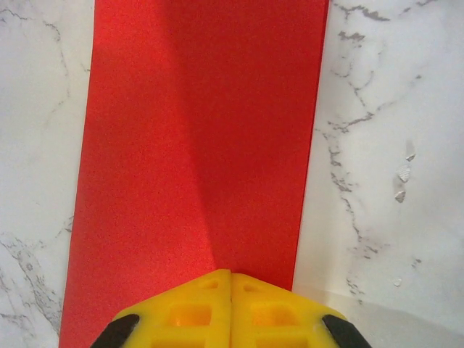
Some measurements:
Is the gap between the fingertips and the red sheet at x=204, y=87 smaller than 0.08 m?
Yes

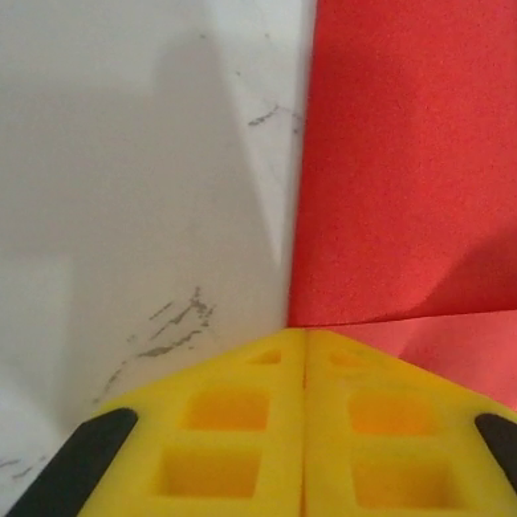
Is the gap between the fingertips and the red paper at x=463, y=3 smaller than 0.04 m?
No

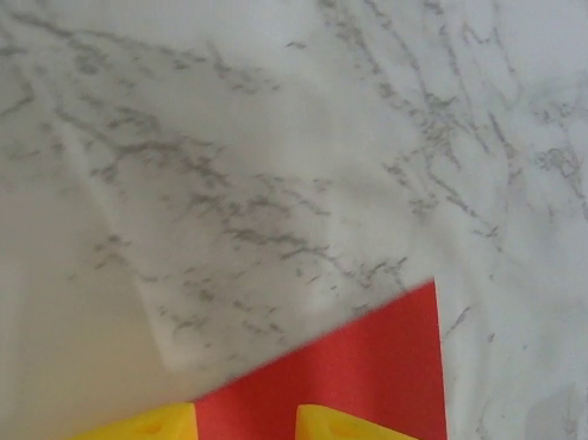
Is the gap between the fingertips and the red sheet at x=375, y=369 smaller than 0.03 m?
No

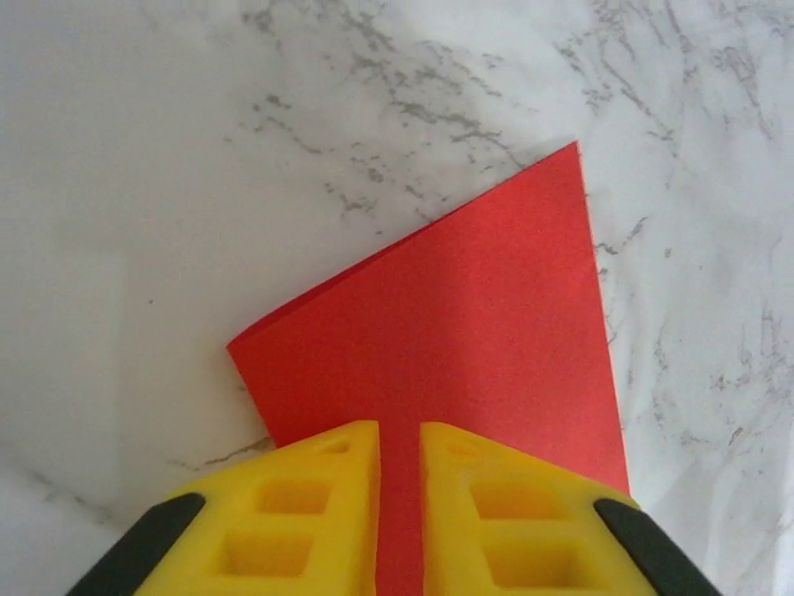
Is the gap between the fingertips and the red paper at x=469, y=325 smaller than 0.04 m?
Yes

